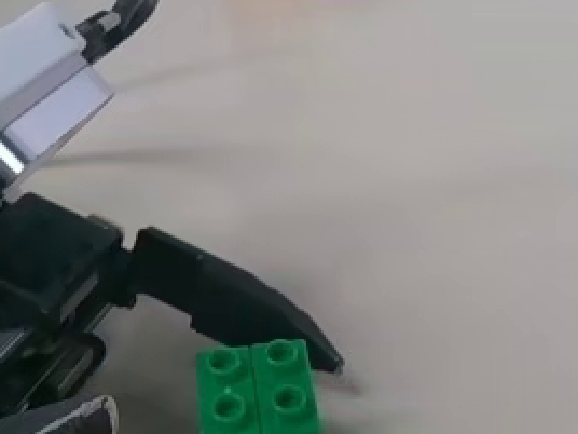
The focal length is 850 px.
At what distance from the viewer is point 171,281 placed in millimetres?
259

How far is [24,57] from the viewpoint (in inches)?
8.03

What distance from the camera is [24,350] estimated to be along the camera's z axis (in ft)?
0.72

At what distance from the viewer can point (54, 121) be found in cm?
20.6

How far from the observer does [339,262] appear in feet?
0.99

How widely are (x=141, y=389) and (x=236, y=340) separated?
0.03 meters

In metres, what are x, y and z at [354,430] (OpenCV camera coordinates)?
(0.020, 0.063, 0.248)

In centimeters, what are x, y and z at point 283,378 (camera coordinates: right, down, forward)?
(-0.1, 4.3, 22.5)

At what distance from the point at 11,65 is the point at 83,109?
0.02 metres

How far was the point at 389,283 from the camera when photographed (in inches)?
11.48

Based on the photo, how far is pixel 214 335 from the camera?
0.857 ft

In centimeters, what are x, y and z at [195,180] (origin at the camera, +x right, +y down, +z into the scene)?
(-3.6, -1.3, 33.7)

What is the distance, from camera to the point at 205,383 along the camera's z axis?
22.6cm

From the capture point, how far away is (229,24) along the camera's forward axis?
1.390ft
